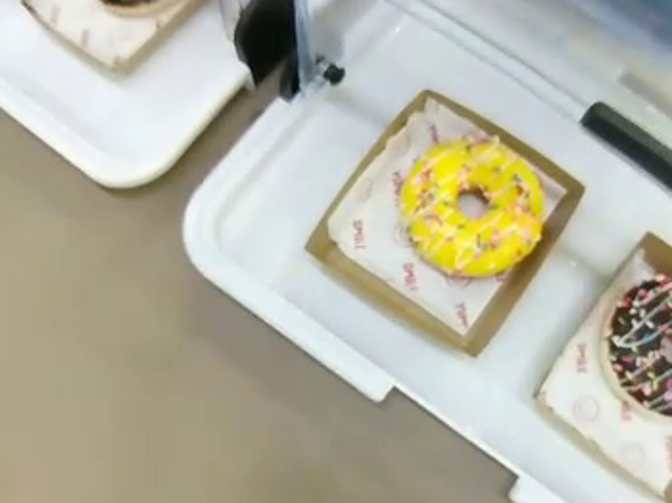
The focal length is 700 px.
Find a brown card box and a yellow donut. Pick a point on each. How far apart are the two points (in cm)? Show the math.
Brown card box: pixel (323, 246), depth ≈ 43.6 cm
Yellow donut: pixel (471, 246), depth ≈ 43.2 cm
Offset across the image ≈ 9.4 cm
Depth offset = 43.6 - 43.2 = 0.4 cm
Total distance = √(offset across the image² + depth offset²) = √(9.4² + 0.4²) = 9.4 cm
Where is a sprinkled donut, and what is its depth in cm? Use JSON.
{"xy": [669, 336], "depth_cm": 44.5}
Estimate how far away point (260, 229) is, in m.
0.448
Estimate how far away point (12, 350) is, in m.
0.427
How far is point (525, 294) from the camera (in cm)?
46.3
